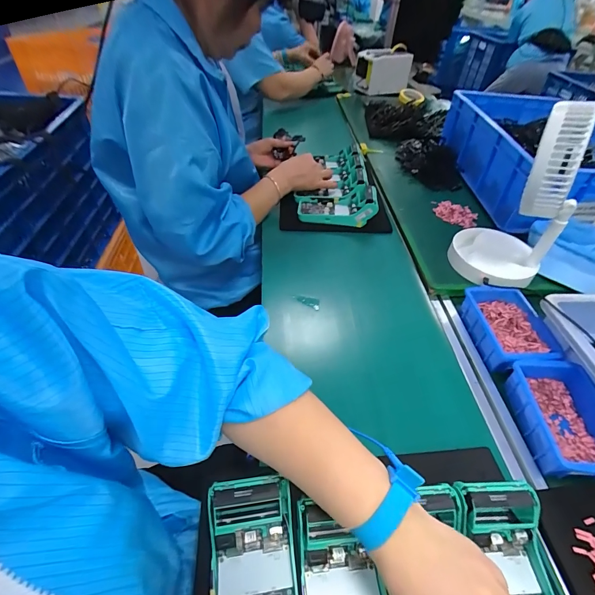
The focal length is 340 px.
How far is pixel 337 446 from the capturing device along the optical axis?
278 millimetres

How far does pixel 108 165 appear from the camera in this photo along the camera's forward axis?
602 millimetres

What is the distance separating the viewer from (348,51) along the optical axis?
1.380m

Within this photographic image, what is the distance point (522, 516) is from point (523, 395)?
177 millimetres

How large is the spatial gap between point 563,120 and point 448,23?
4.134 ft

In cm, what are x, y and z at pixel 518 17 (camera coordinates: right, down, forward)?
(101.7, -128.3, 155.9)

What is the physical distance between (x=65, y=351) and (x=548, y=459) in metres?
0.497

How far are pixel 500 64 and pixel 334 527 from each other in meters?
2.311

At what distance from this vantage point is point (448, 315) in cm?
56.9

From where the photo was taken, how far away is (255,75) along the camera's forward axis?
1007 mm

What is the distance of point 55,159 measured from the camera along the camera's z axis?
82.6 centimetres

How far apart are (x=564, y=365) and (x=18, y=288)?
0.580 m

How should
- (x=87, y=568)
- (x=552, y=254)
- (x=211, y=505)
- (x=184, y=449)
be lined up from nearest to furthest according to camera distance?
1. (x=87, y=568)
2. (x=184, y=449)
3. (x=211, y=505)
4. (x=552, y=254)

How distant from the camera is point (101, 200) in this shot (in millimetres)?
1024

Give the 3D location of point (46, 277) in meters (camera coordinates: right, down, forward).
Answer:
(-0.128, -0.010, 0.177)

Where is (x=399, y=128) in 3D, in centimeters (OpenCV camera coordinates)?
(30.1, -49.3, 99.5)

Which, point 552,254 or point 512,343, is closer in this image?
point 512,343

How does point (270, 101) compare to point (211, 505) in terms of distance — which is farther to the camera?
point (270, 101)

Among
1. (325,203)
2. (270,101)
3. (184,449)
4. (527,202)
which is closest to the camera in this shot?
(184,449)

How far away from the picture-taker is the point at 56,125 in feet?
3.024

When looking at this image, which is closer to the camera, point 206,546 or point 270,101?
point 206,546

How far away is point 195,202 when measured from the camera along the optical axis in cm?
57.2

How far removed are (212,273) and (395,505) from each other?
0.633 metres
